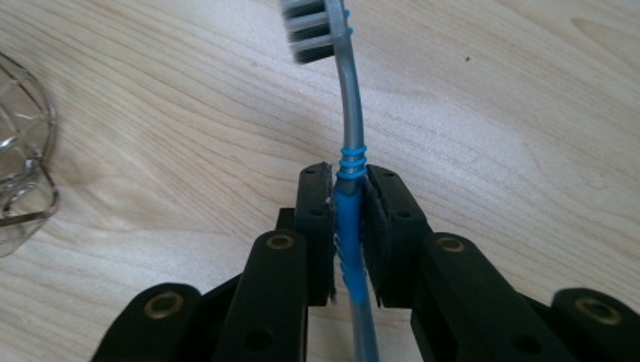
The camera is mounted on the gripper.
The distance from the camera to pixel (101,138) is 14.4 centimeters.
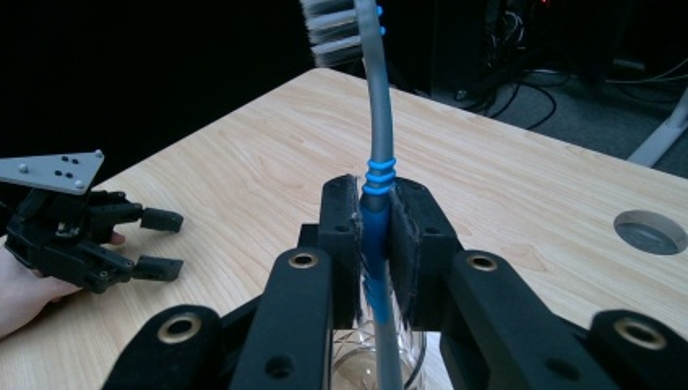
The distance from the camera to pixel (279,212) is 39.1 centimeters.
